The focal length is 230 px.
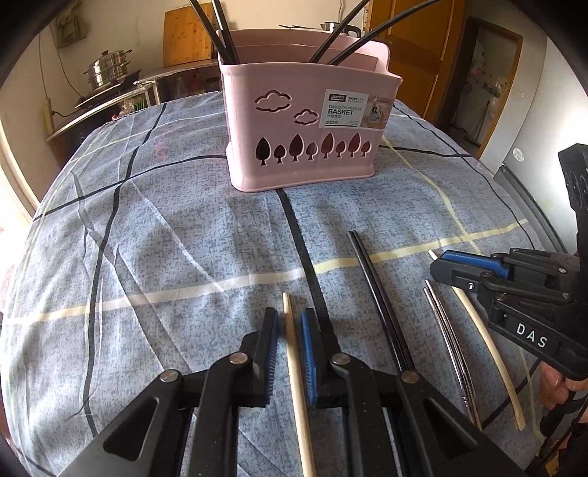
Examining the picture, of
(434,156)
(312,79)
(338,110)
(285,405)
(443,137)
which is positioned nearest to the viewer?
(285,405)

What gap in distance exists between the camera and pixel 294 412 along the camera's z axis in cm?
9.7

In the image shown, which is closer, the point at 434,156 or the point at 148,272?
the point at 148,272

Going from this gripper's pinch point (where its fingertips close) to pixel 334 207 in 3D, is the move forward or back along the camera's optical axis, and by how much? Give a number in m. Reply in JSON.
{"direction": "forward", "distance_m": 0.048}

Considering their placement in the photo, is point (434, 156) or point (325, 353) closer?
point (325, 353)

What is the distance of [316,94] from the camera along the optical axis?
0.431 feet

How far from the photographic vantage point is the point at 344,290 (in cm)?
13.8

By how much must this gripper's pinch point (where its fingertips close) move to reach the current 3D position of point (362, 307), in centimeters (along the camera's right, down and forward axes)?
(4.4, -0.3, 0.2)

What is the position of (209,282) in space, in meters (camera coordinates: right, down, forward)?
(-0.052, 0.016, 0.135)

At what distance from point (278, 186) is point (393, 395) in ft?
0.568

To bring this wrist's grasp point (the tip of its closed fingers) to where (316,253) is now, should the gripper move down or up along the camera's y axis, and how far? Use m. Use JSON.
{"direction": "up", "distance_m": 0.037}

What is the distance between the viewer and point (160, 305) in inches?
4.85

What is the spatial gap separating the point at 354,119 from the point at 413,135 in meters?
0.222

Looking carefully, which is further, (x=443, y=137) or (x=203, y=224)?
(x=443, y=137)

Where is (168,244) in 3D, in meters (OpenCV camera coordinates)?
(-0.090, -0.009, 0.148)

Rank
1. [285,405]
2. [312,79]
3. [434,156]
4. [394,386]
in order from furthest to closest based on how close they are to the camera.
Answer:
[434,156], [312,79], [285,405], [394,386]

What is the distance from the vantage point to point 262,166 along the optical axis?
17.6 centimetres

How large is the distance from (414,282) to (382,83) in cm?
15.9

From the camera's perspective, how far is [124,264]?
0.136 meters

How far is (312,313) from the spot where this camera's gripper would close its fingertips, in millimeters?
20

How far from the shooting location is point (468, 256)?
131 millimetres

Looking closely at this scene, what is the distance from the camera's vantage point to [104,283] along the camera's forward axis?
12.6 centimetres

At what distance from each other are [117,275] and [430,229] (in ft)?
0.854

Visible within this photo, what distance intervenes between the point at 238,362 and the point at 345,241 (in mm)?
115

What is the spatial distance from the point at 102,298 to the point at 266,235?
0.134 m

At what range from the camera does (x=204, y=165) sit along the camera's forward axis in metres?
0.205

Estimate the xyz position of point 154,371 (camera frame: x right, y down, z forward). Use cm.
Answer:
(-7.9, 6.6, 10.1)
